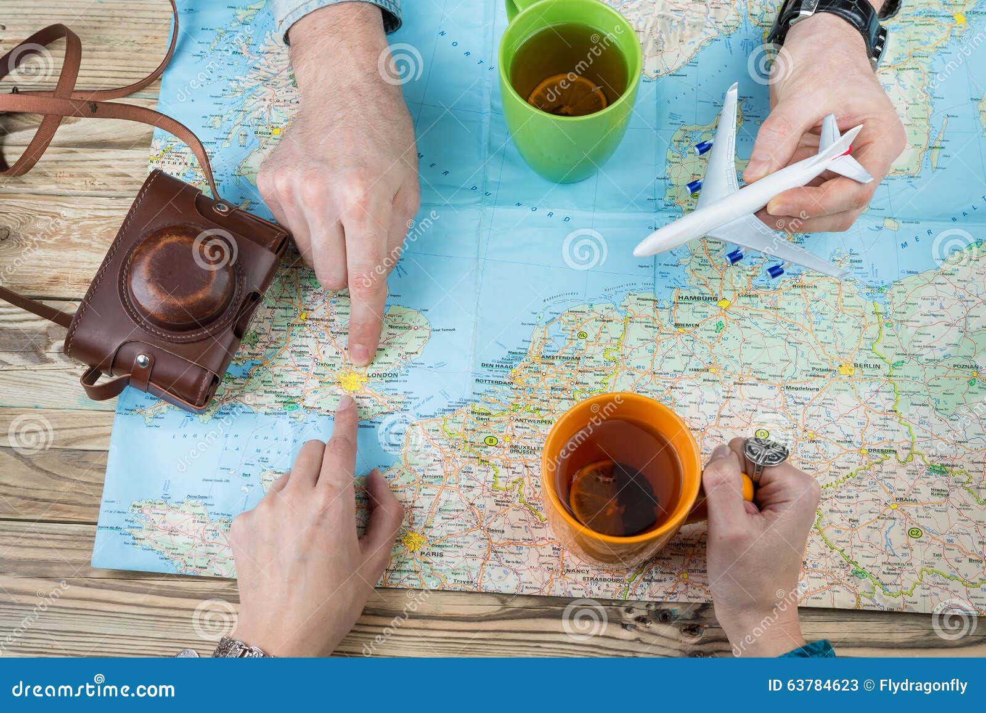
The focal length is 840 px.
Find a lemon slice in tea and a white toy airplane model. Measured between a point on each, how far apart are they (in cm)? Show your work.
Lemon slice in tea: at (614, 499), depth: about 46.3 cm
White toy airplane model: at (744, 202), depth: about 49.0 cm
Gap across the image: about 18.6 cm
Depth gap = 49.0 - 46.3 = 2.7 cm
Straight-line distance = sqrt(gap across the image^2 + depth gap^2) = sqrt(18.6^2 + 2.7^2) = 18.8 cm
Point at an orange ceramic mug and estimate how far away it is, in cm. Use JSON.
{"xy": [579, 436], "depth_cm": 44.7}
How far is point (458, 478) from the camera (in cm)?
53.2
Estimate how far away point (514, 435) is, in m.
0.536
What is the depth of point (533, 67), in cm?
50.8
